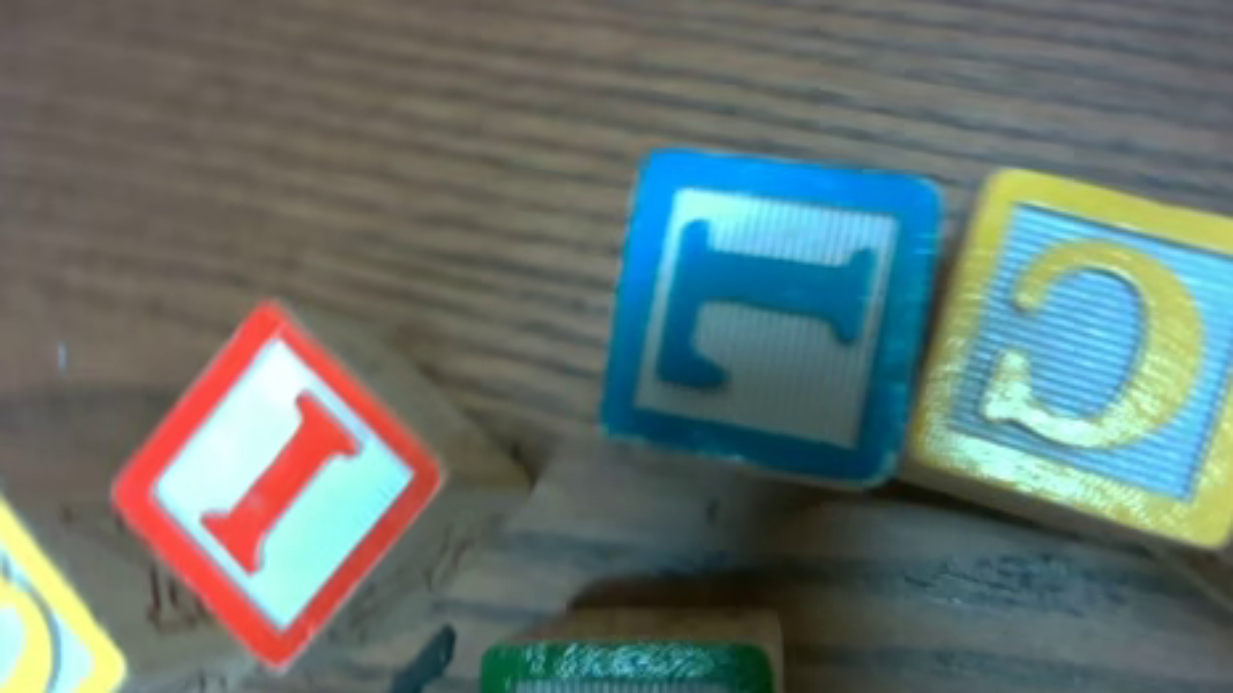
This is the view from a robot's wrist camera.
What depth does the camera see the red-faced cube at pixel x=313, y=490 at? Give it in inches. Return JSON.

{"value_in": 3.6}

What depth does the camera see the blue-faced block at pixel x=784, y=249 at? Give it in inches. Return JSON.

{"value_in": 3.2}

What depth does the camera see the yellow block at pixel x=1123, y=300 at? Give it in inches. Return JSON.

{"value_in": 3.0}

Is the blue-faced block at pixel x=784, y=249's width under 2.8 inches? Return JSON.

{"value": true}

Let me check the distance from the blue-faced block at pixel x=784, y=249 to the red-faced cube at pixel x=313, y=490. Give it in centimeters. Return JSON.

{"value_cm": 5.4}

